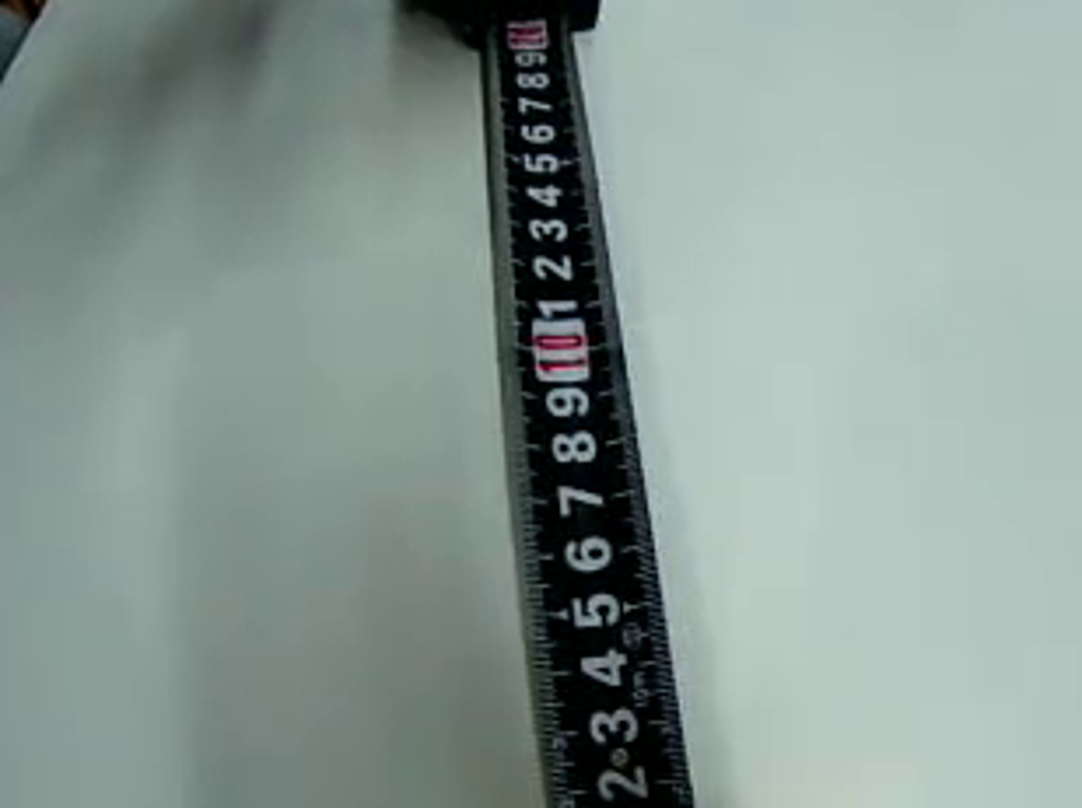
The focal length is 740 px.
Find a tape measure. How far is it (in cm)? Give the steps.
Location: (604, 676)
Opposite edges: (512, 474), (637, 455)
Apparent span = sqrt((637 - 512)^2 + (474 - 455)^2) = 126 px
Actual span ≈ 2.2 cm
Depth = focal length * actual span / apparent span = 740 * 2.2 / 126 = 12.9 cm
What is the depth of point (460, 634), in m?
0.14
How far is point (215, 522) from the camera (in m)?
0.15
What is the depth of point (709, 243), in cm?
15.9
